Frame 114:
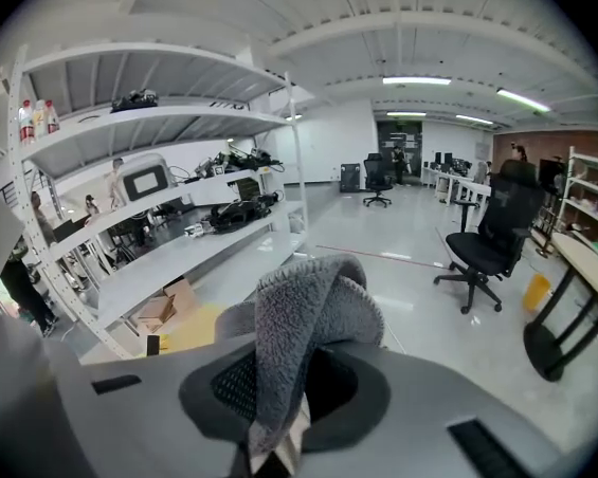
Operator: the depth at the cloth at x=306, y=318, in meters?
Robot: 0.06
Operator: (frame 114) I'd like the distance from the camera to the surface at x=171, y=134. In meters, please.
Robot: 0.88
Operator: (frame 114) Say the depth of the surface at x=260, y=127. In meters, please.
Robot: 1.36
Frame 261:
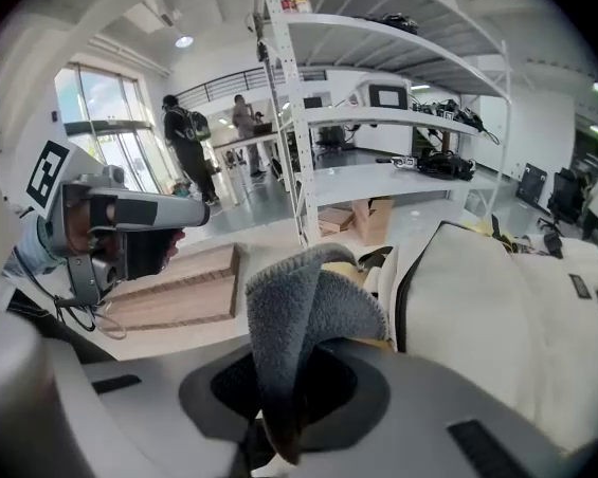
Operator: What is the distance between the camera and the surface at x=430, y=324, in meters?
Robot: 0.09
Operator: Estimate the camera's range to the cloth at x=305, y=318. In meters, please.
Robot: 0.06
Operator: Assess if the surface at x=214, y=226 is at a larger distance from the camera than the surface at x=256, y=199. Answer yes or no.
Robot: No.
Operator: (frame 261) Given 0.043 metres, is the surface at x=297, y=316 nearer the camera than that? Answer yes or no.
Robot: No.
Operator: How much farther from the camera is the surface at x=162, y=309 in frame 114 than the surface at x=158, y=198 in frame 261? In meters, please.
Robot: 0.76
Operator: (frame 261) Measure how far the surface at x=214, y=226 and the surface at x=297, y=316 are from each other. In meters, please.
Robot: 1.79
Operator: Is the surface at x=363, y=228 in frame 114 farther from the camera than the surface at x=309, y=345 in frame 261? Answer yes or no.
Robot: Yes.
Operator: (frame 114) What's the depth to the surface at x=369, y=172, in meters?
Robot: 3.45
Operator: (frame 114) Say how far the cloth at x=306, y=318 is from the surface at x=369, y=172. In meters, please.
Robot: 4.07
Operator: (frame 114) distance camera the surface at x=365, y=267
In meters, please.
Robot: 1.63
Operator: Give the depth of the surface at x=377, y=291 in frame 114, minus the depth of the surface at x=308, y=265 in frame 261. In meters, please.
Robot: 1.24
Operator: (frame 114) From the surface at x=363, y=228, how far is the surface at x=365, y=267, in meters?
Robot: 0.99
